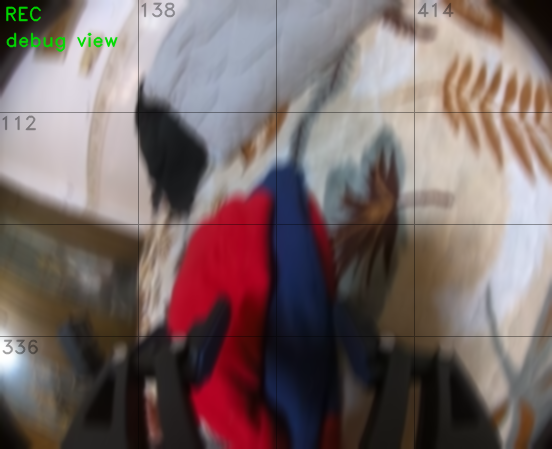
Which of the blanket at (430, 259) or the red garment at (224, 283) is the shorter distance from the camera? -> The blanket
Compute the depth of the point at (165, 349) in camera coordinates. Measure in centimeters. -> 6.7cm
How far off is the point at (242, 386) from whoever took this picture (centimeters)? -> 11.5cm
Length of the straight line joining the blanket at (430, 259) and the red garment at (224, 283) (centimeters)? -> 14.1cm
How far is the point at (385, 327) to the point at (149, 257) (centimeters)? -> 89.6cm
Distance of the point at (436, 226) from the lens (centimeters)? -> 10.0cm
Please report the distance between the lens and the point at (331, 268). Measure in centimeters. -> 15.4cm
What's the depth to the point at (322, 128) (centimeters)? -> 20.1cm
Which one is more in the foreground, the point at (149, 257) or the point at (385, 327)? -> The point at (385, 327)
